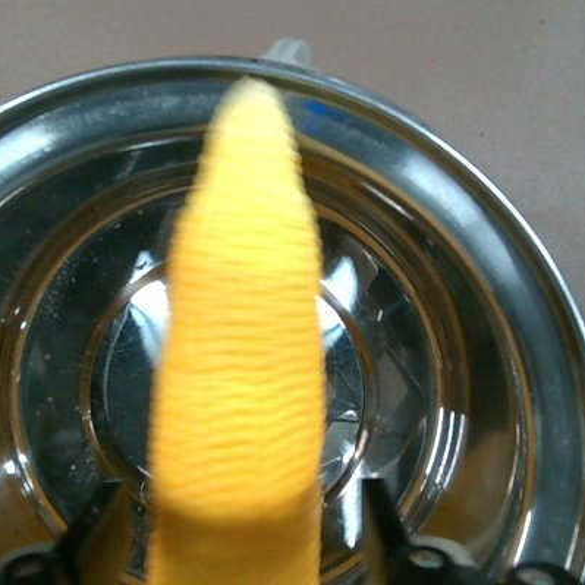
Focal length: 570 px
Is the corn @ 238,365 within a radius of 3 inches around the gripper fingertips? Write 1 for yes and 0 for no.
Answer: 1
